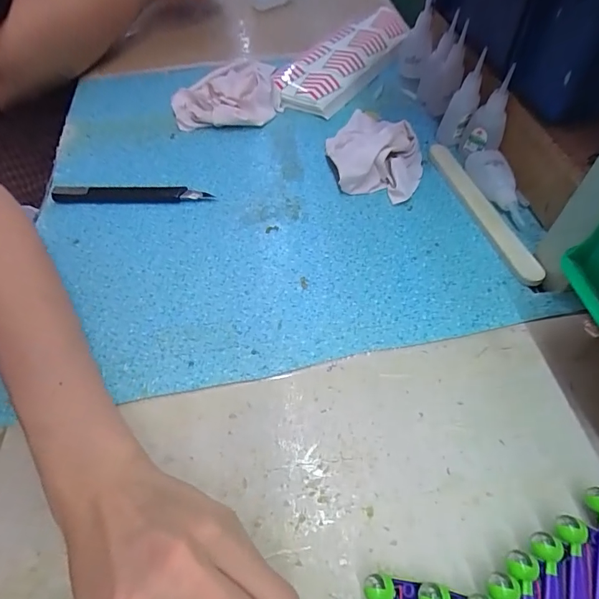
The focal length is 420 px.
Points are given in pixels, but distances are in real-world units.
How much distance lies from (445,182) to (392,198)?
2.31 inches

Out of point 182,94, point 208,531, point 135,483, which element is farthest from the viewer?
point 182,94

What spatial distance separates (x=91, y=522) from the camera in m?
0.196

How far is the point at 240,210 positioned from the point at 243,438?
0.204 meters

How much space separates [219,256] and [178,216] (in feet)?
0.211

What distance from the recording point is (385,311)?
1.025 feet

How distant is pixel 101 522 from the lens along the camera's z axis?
194 mm

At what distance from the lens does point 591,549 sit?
0.696 feet

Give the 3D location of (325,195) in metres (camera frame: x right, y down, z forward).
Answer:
(0.024, -0.097, 0.387)

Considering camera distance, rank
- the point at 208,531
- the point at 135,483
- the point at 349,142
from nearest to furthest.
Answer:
the point at 208,531
the point at 135,483
the point at 349,142

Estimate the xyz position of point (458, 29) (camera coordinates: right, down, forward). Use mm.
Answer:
(155, -263, 407)

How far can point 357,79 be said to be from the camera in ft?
1.567

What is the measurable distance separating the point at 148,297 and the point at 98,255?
0.066 metres

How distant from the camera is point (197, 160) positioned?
0.419m

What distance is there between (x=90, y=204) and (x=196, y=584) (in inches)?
13.06

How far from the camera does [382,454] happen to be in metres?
0.254

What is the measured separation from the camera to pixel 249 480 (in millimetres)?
248

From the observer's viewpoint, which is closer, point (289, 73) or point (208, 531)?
point (208, 531)

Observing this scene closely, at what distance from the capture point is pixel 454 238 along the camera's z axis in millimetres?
350

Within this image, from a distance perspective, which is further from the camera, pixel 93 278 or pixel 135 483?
pixel 93 278

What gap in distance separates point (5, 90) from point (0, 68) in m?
0.022

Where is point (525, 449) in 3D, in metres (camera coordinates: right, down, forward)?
(0.139, 0.092, 0.256)

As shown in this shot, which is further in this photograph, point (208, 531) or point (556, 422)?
point (556, 422)
